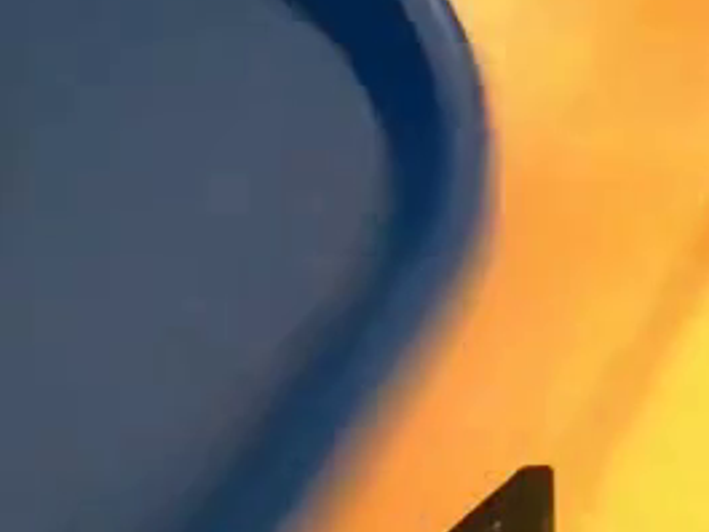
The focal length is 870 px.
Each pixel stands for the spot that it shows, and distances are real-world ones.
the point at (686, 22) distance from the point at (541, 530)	18 centimeters.
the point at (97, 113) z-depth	21 centimeters.
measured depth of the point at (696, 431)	20 centimeters.
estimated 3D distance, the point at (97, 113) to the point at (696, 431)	15 centimeters.
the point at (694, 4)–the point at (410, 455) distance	14 centimeters.
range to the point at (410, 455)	19 centimeters.
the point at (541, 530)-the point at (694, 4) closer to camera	The point at (541, 530).
